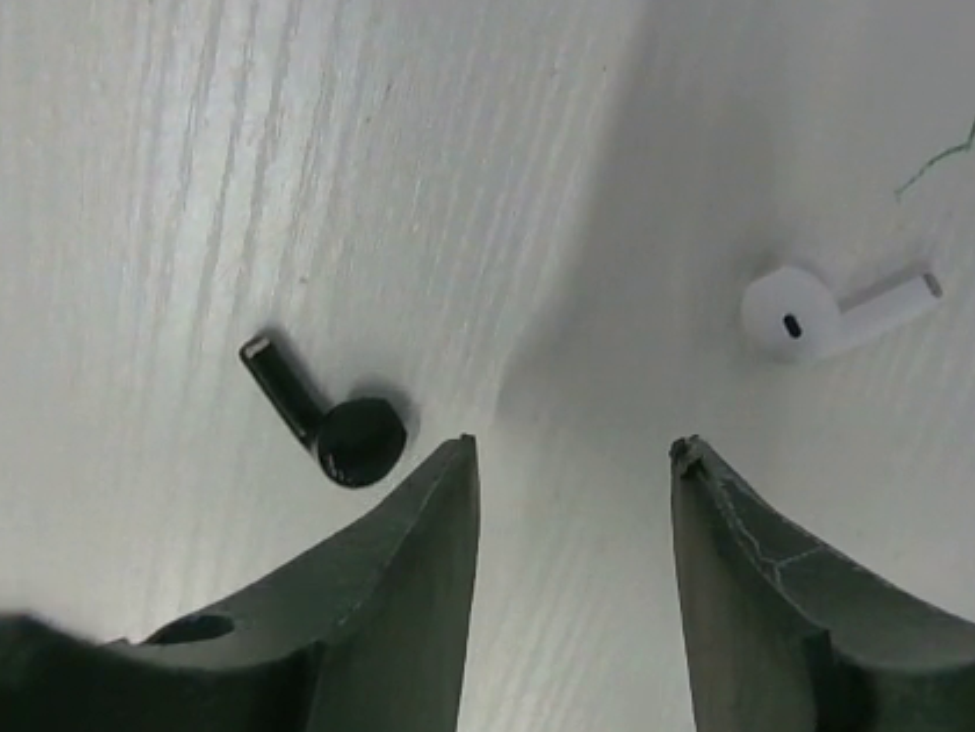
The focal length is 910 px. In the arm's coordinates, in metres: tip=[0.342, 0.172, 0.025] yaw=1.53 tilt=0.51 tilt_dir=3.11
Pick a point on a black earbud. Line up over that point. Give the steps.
Black earbud: at (328, 417)
Going straight down, the gripper lands at: (576, 415)
Offset right in the image ≈ -0.043 m
Offset up in the image ≈ 0.001 m
Image right, in the arm's axes = (cos(yaw), sin(yaw)) = (cos(1.53), sin(1.53)) = (0.041, 0.999)
Image up, in the arm's axes = (-sin(yaw), cos(yaw)) = (-0.999, 0.041)
Move = offset right · image right + offset up · image up = -0.043 · (0.041, 0.999) + 0.001 · (-0.999, 0.041) = (-0.003, -0.043) m
Goal = tip + move = (0.342, 0.172) + (-0.003, -0.043) = (0.339, 0.129) m
Length of the move = √((-0.003)² + (-0.043)²) = 0.043 m
Lined up already (within 0.02 m)? 0.043 ≥ 0.02, so no
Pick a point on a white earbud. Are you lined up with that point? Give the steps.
White earbud: at (834, 307)
Going straight down, the gripper lands at: (576, 415)
Offset right in the image ≈ 0.042 m
Offset up in the image ≈ 0.024 m
Image right, in the arm's axes = (cos(yaw), sin(yaw)) = (cos(1.53), sin(1.53)) = (0.041, 0.999)
Image up, in the arm's axes = (-sin(yaw), cos(yaw)) = (-0.999, 0.041)
Move = offset right · image right + offset up · image up = 0.042 · (0.041, 0.999) + 0.024 · (-0.999, 0.041) = (-0.022, 0.043) m
Goal = tip + move = (0.342, 0.172) + (-0.022, 0.043) = (0.320, 0.215) m
Length of the move = √((-0.022)² + 0.043²) = 0.048 m
Lined up (within 0.02 m)? 0.048 ≥ 0.02, so no
